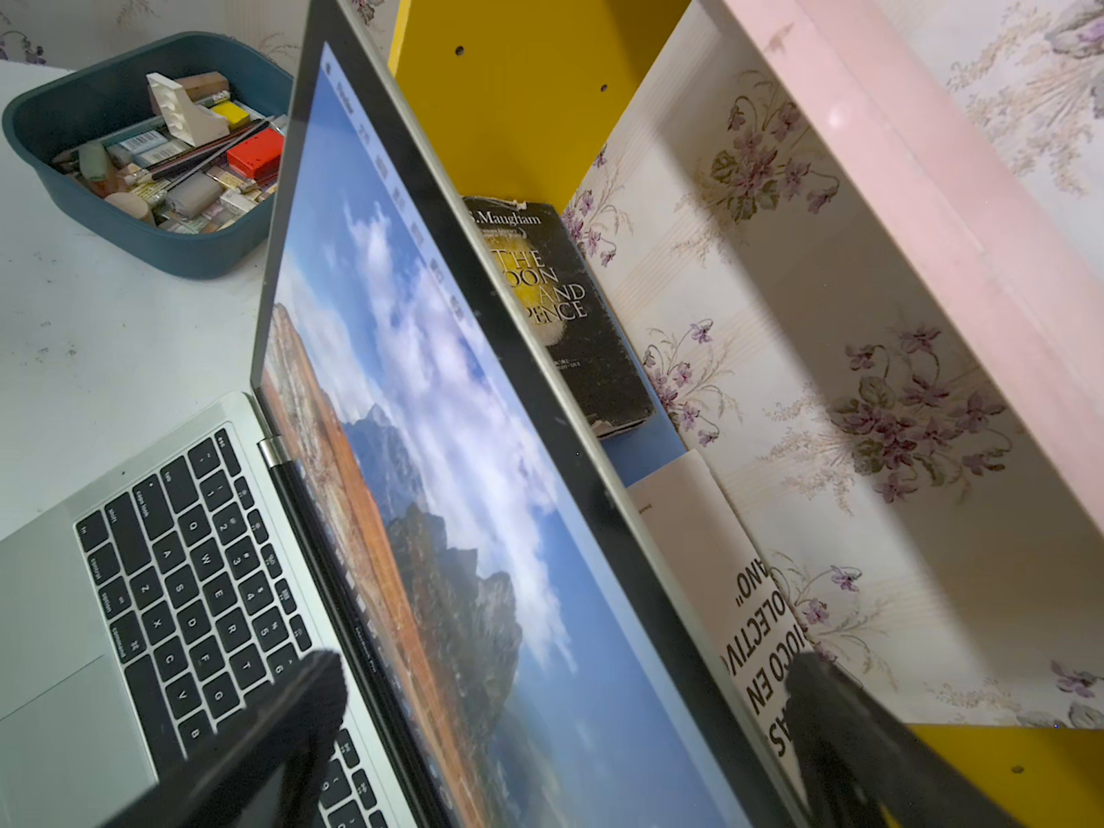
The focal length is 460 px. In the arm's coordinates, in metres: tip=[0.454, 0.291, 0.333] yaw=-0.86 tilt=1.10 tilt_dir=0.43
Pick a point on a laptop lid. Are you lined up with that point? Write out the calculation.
Laptop lid: at (553, 705)
Where the gripper would land if lowered vertically: (388, 700)
Offset right in the picture ~ 0.019 m
Offset up in the picture ~ -0.004 m
Picture right, in the arm's axes = (cos(yaw), sin(yaw)) = (cos(-0.86), sin(-0.86)) = (0.652, -0.758)
Picture up, in the arm's axes = (-sin(yaw), cos(yaw)) = (0.758, 0.652)
Move = offset right * picture right + offset up * picture up = 0.019 * (0.652, -0.758) + (-0.004) * (0.758, 0.652) = (0.009, -0.017) m
New position = tip + move = (0.454, 0.291) + (0.009, -0.017) = (0.463, 0.274) m
Length of the move = sqrt(0.009**2 + (-0.017)**2) = 0.019 m
Lined up (within 0.02 m)? 0.019 < 0.02, so yes
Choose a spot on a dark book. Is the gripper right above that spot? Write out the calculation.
Dark book: at (530, 243)
Where the gripper would land if lowered vertically: (388, 700)
Offset right in the picture ~ 0.055 m
Offset up in the picture ~ 0.326 m
Picture right, in the arm's axes = (cos(yaw), sin(yaw)) = (cos(-0.86), sin(-0.86)) = (0.652, -0.758)
Picture up, in the arm's axes = (-sin(yaw), cos(yaw)) = (0.758, 0.652)
Move = offset right * picture right + offset up * picture up = 0.055 * (0.652, -0.758) + 0.326 * (0.758, 0.652) = (0.283, 0.171) m
New position = tip + move = (0.454, 0.291) + (0.283, 0.171) = (0.737, 0.462) m
Length of the move = sqrt(0.283**2 + 0.171**2) = 0.331 m
Lined up (within 0.02 m)? 0.331 >= 0.02, so no
